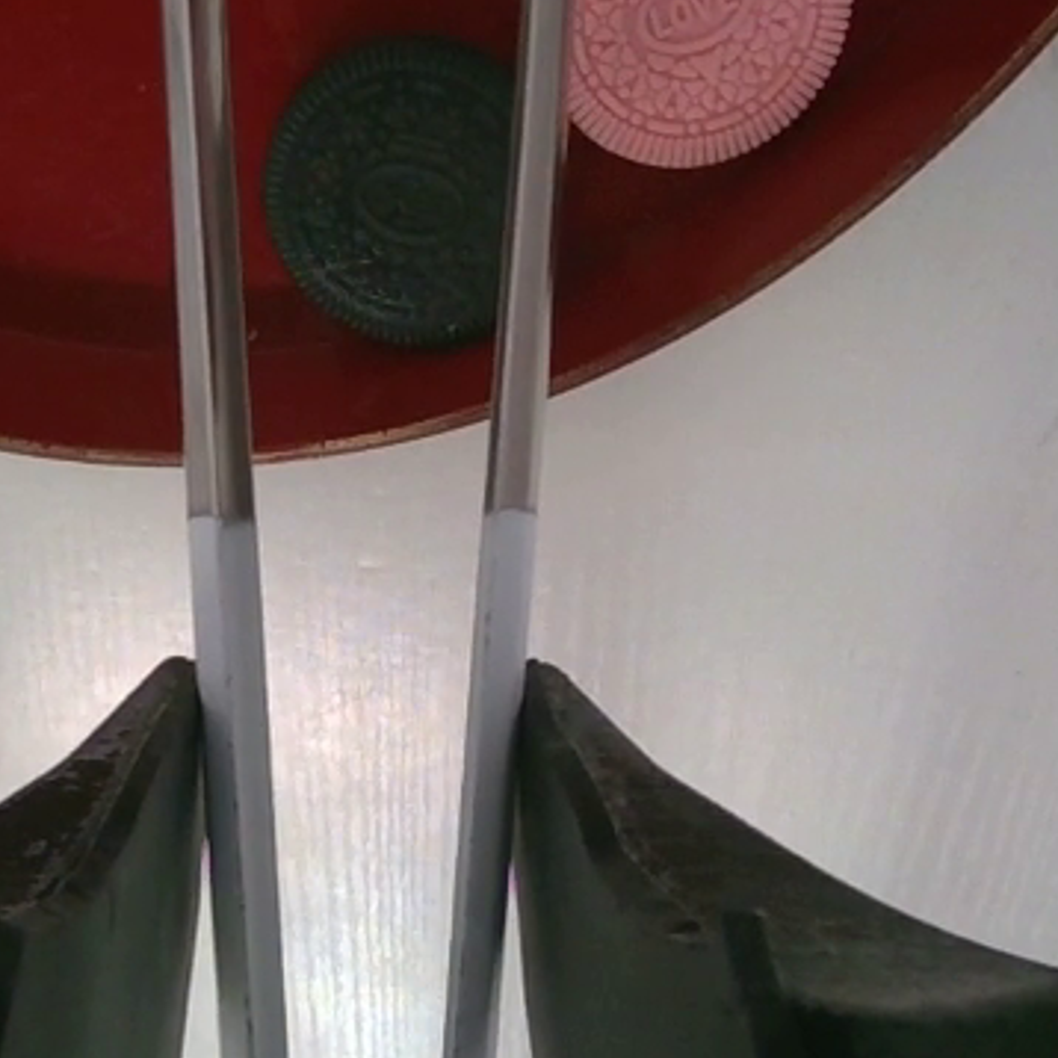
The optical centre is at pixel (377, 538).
Camera-frame coordinates of the dark cookie (x right, y down, z forward), in meters?
(0.001, -0.053, 0.190)
